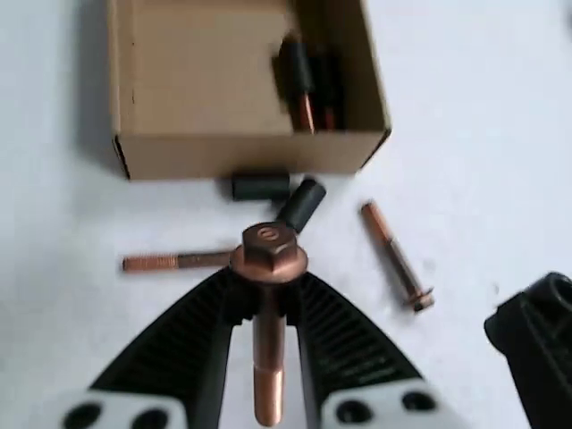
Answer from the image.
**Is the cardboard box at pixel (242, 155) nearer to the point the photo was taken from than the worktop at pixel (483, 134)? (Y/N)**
Y

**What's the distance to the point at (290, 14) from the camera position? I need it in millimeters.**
307 mm

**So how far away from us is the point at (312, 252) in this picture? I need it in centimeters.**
25.5 cm

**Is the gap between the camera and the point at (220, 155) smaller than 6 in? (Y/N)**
N

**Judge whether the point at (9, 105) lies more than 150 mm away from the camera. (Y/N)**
Y

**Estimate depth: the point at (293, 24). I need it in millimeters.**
305 mm

